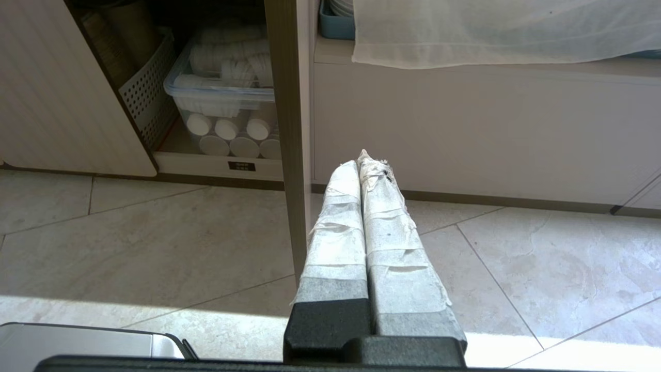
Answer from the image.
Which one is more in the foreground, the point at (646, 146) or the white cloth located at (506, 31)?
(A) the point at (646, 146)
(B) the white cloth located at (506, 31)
(B) the white cloth located at (506, 31)
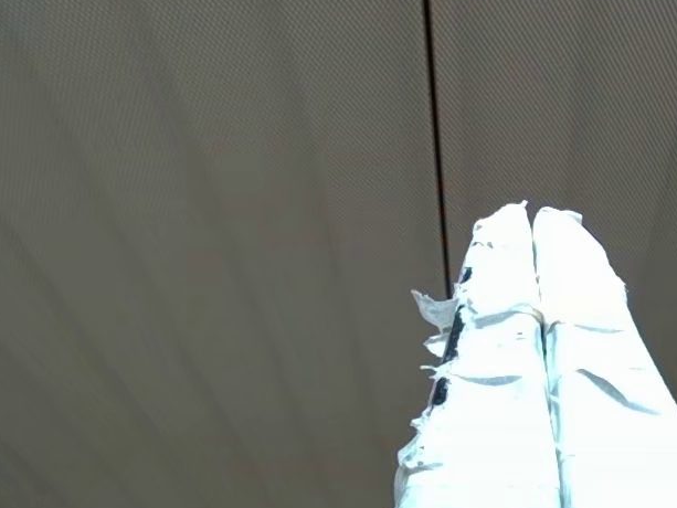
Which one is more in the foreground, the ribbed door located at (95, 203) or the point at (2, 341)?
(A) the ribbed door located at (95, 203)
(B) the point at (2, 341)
(A) the ribbed door located at (95, 203)
